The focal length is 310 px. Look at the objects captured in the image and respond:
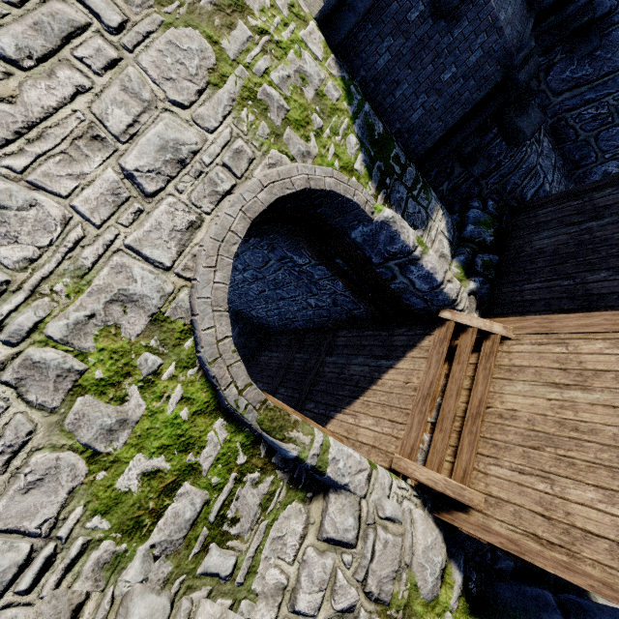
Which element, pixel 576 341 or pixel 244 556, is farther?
pixel 576 341

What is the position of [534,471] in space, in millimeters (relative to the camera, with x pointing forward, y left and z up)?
(3689, -2681, -1931)

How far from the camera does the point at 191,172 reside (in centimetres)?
298

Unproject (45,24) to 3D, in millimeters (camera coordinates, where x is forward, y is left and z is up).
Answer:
(2410, 2052, 2218)

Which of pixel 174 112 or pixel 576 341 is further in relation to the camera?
pixel 576 341

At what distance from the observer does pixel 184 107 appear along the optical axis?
9.82ft

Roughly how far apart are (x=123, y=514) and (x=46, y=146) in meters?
2.89

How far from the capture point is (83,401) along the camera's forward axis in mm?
2344

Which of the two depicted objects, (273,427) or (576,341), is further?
(576,341)

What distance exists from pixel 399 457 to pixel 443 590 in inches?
61.3

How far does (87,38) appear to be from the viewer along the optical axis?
2.57 metres

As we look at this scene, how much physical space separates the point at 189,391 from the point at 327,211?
301cm

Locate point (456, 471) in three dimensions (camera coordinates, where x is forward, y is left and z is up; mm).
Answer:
(4160, -1983, -2178)

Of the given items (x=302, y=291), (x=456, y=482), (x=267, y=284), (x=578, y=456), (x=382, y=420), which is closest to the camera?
(x=578, y=456)

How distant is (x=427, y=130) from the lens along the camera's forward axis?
526 cm

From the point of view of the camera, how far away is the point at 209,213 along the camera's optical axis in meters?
3.05

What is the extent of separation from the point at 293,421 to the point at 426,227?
393cm

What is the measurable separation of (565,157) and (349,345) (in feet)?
23.3

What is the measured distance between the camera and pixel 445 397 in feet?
15.3

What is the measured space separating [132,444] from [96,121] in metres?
2.66

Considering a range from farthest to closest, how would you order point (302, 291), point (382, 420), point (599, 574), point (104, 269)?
point (302, 291), point (382, 420), point (599, 574), point (104, 269)

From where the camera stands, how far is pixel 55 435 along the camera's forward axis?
223 cm

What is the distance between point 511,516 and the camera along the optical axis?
359 centimetres
